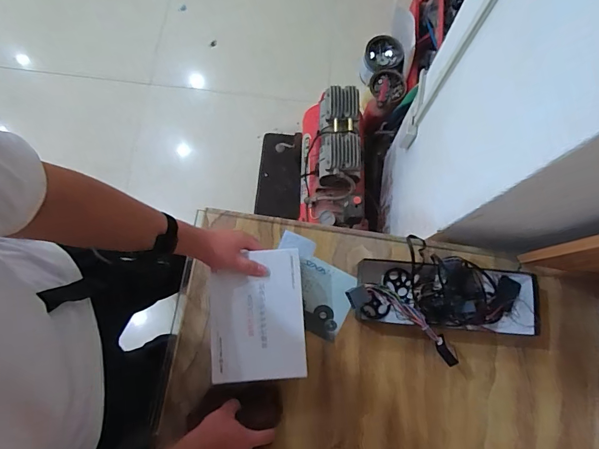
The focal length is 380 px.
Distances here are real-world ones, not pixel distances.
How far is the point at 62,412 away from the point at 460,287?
67.9 centimetres

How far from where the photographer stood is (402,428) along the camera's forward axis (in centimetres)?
72.9

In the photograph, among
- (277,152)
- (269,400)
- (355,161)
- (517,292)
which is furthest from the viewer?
(277,152)

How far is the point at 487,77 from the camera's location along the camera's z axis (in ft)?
2.548

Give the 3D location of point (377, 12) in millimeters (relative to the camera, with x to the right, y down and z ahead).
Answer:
(340, -924, 1646)

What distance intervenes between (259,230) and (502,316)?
0.528 m

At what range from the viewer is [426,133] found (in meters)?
1.024

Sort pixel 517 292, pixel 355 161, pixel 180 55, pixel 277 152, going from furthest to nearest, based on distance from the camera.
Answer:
pixel 180 55 → pixel 277 152 → pixel 355 161 → pixel 517 292

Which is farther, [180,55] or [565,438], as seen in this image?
[180,55]

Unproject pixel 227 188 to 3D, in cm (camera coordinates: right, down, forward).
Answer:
(-33.8, -17.1, 177.9)

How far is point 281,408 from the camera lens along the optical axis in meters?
0.703

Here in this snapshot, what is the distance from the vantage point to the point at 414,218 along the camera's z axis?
1.166m

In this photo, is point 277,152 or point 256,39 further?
point 256,39

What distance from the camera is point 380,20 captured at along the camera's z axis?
1.606 meters

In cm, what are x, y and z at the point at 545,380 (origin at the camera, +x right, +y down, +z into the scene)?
(49.5, 31.4, 76.1)

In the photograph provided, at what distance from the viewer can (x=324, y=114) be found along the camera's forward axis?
1184mm

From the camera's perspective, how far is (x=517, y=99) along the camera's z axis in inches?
29.94

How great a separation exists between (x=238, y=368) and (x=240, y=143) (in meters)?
1.269

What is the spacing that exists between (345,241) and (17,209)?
0.571 metres

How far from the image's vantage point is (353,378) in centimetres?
75.1

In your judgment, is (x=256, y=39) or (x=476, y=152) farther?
(x=256, y=39)

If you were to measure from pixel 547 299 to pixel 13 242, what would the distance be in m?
0.958

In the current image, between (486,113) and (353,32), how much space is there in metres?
1.116
